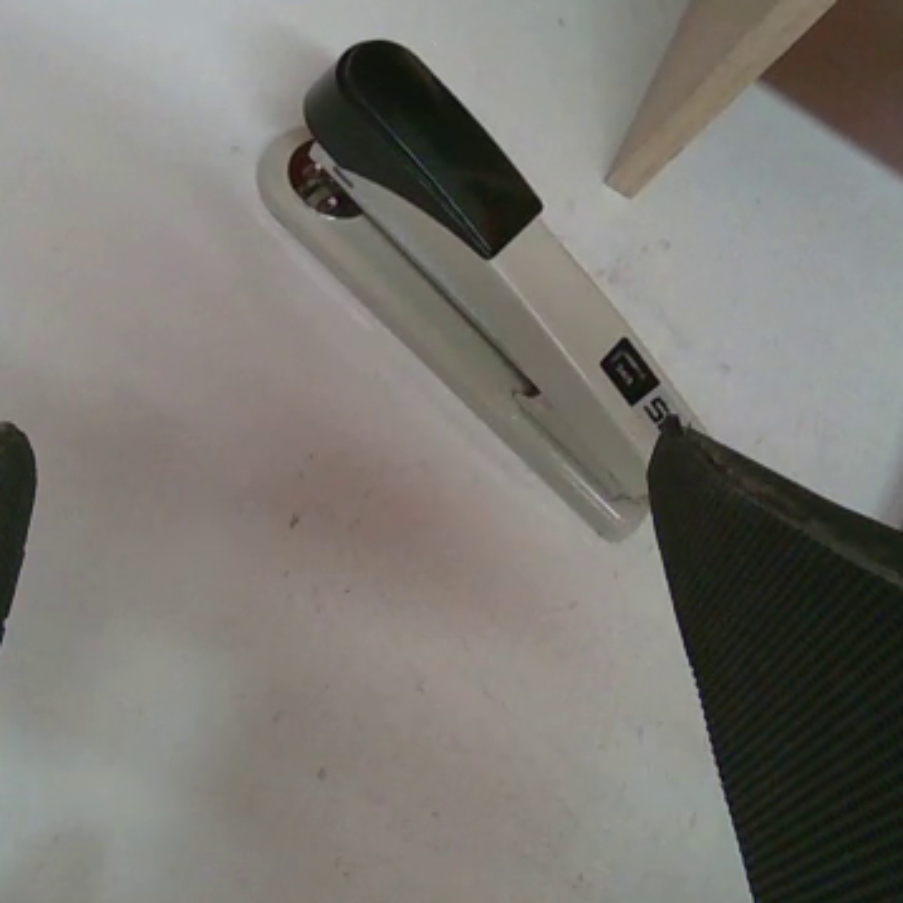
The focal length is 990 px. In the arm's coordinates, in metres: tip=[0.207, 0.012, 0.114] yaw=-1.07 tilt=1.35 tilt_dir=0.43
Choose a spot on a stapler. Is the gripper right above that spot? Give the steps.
Stapler: at (397, 190)
Spot straight below the gripper: (208, 589)
Gap right in the image ≈ 0.034 m
Gap up in the image ≈ 0.094 m
Image right, in the arm's axes = (cos(yaw), sin(yaw)) = (cos(-1.07), sin(-1.07)) = (0.480, -0.877)
Image up, in the arm's axes = (-sin(yaw), cos(yaw)) = (0.877, 0.480)
Move = gap right * image right + gap up * image up = 0.034 * (0.480, -0.877) + 0.094 * (0.877, 0.480) = (0.099, 0.015) m
Target = tip + move = (0.207, 0.012) + (0.099, 0.015) = (0.306, 0.027) m
Length of the move = sqrt(0.099^2 + 0.015^2) = 0.100 m
Lined up (within 0.02 m)? 0.100 >= 0.02, so no
